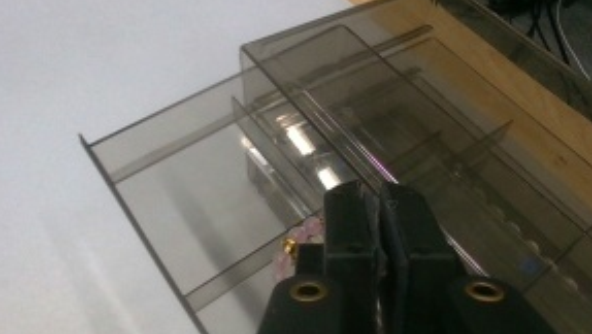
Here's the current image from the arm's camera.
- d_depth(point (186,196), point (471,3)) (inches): 1.5
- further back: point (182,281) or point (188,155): point (188,155)
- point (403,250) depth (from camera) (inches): 3.0
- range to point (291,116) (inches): 7.8
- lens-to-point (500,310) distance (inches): 2.5
